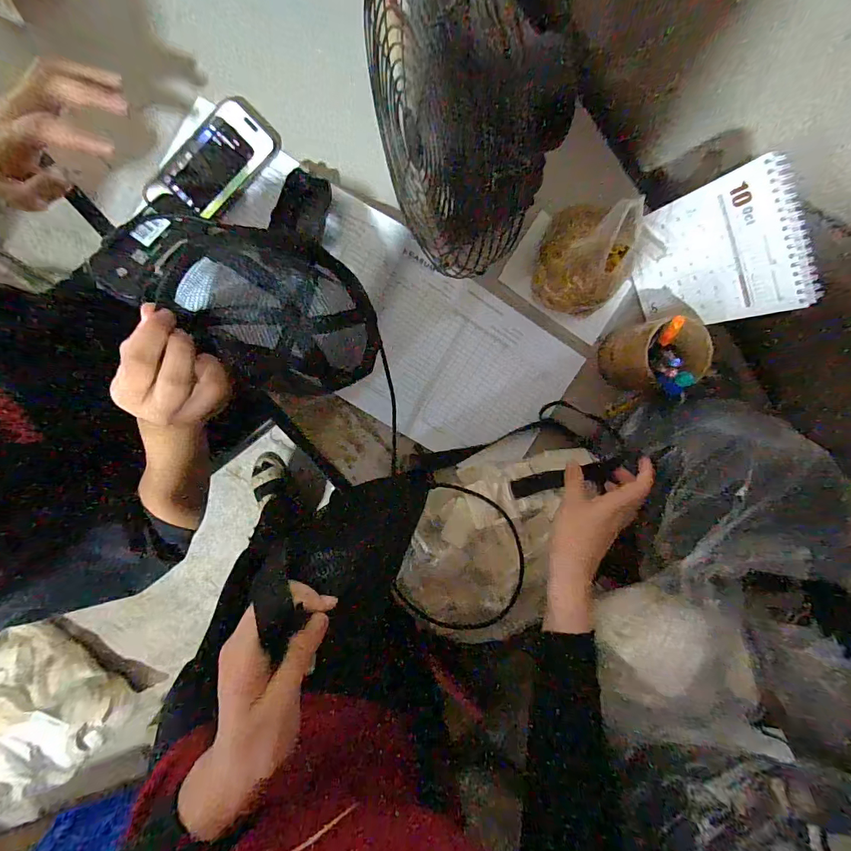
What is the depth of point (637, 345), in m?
0.47
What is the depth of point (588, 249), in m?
0.43
